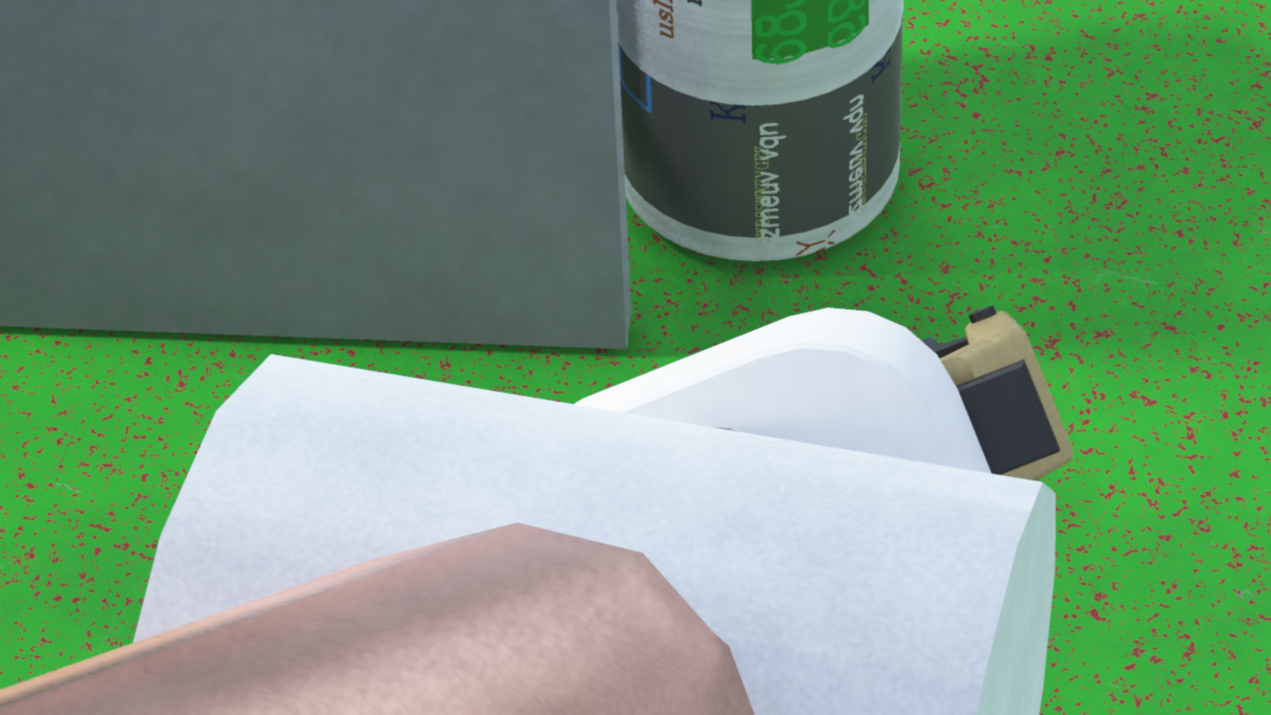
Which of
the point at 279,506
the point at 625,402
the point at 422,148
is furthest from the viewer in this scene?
the point at 422,148

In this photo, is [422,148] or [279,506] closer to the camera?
[279,506]

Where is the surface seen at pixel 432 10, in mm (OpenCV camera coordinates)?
(-48, -82, 918)

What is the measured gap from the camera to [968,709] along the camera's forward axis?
14.24 inches

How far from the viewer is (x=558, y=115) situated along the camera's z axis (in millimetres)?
939

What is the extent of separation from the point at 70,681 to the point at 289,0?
642mm

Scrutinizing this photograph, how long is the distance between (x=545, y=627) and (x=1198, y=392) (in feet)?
2.165

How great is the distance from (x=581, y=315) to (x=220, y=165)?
10.0 centimetres

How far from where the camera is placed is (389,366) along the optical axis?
998 millimetres

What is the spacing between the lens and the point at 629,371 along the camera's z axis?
994mm

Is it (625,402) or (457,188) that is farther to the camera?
(457,188)

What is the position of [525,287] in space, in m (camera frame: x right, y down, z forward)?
(-0.028, -0.018, 0.983)

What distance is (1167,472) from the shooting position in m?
0.964

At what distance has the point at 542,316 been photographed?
3.246 ft

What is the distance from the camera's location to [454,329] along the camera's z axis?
0.996 meters

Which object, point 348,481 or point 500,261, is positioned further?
point 500,261

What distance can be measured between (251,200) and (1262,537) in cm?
26.4

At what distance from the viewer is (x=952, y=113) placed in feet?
3.472

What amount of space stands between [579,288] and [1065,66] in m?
0.172

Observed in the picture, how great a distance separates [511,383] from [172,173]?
103mm

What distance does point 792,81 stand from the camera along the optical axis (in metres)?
0.969

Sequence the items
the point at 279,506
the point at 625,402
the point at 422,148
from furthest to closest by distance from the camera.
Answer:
the point at 422,148 → the point at 625,402 → the point at 279,506

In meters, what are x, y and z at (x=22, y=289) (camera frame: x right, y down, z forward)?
(-0.158, -0.018, 0.998)
